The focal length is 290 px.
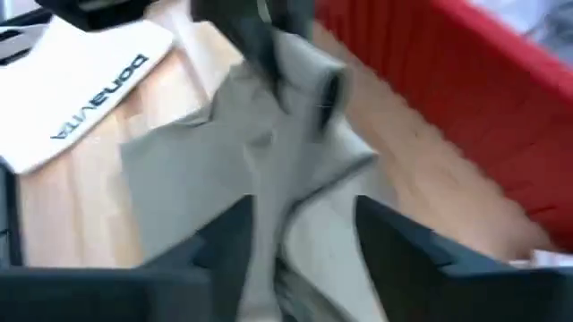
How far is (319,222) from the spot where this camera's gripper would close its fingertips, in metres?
0.256

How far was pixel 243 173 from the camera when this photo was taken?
1.294ft

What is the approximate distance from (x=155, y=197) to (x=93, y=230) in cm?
8.8

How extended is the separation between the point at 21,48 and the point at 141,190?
0.348 m

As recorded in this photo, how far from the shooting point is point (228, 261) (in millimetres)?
69

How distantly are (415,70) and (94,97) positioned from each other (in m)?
0.469

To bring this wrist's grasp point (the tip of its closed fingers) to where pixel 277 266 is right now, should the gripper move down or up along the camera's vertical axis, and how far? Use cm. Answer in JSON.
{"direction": "down", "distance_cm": 10.4}

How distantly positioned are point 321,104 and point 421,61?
217mm

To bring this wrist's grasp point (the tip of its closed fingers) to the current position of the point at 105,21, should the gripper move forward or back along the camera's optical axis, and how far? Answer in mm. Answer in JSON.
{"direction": "forward", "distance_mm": 47}

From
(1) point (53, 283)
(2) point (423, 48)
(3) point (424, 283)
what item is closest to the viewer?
(1) point (53, 283)

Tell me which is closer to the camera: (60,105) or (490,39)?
(490,39)

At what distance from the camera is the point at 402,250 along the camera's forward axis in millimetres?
73

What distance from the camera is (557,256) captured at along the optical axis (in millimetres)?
286

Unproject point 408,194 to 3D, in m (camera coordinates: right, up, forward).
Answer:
(0.155, -0.041, 0.365)

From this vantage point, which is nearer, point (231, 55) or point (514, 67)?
point (514, 67)

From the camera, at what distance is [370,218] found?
0.090 meters

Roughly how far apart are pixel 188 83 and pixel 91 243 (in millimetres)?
269

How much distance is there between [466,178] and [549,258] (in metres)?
0.116

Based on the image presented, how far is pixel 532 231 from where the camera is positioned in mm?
335

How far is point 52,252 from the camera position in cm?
36.7

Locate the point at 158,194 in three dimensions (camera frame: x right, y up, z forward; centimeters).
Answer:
(-17.1, -4.4, 38.8)

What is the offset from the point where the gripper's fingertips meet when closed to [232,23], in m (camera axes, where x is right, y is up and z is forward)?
(-0.038, 0.090, 0.039)

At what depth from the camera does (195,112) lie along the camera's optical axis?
1.448 ft

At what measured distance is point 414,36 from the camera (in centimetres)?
29.7

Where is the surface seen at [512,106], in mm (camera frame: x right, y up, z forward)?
(192, 47, 242)

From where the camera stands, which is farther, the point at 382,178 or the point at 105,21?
the point at 382,178

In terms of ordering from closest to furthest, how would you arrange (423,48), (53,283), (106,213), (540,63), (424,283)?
(53,283)
(424,283)
(540,63)
(423,48)
(106,213)
